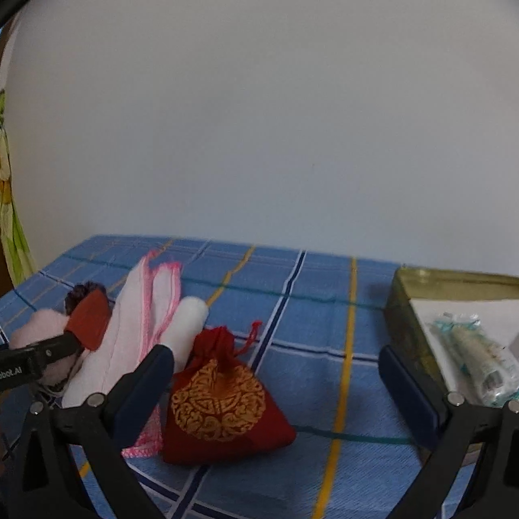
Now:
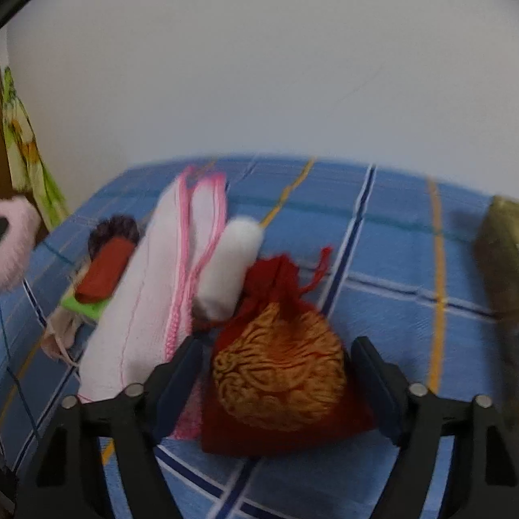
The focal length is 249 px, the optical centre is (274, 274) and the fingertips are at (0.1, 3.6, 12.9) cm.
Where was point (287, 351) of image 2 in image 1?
[222, 390]
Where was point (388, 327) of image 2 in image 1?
[303, 378]
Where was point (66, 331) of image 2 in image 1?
[47, 372]
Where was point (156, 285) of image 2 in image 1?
[126, 344]
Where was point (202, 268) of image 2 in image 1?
[161, 333]
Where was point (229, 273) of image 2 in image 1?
[182, 338]
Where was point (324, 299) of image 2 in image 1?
[253, 359]
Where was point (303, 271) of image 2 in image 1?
[237, 339]
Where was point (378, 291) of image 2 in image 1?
[296, 352]
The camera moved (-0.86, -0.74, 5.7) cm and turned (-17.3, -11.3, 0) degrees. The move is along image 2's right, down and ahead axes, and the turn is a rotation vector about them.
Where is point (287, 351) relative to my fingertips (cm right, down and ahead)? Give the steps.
Match in image 1: (222, 390)
Lens distortion: too large to triangulate
Depth by eye ≈ 10.6 cm
Right of the camera = (x - centre x) * depth / focal length = (287 - 274) * 10.6 / 249 = 0.6 cm
Down from the camera = (y - centre y) * depth / focal length = (351 - 274) * 10.6 / 249 = 3.3 cm
Offset = (right, down, depth) - fingertips = (0.6, 3.3, 10.6) - (0.1, 3.6, 12.9) = (0.5, -0.3, -2.3) cm
Would the fingertips close on that exact spot? yes
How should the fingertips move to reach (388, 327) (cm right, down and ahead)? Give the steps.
Match in image 1: (303, 378)
Lens distortion: too large to triangulate
Depth by eye ≈ 13.6 cm
Right of the camera ≈ 6.9 cm
Down from the camera ≈ 3.2 cm
Offset = (right, down, depth) - fingertips = (6.9, 3.2, 13.6) - (0.1, 3.6, 12.9) = (6.8, -0.4, 0.7) cm
Would the fingertips close on that exact spot? no
